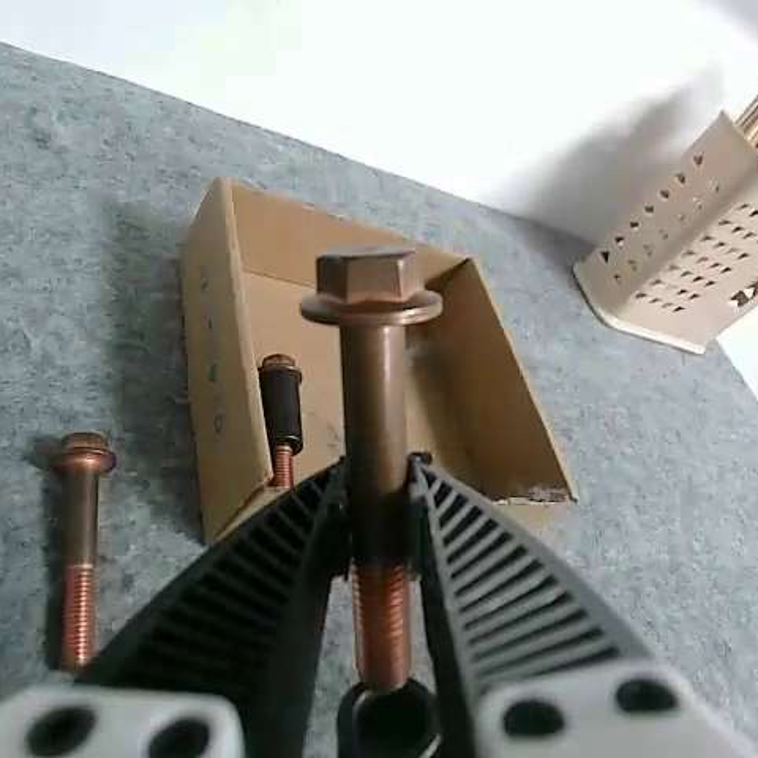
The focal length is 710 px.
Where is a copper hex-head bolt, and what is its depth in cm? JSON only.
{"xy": [373, 292], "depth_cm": 10.3}
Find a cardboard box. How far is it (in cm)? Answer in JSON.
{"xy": [253, 245], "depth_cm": 35.9}
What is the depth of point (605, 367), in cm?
55.0
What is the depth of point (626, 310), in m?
0.59
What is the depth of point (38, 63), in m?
0.39
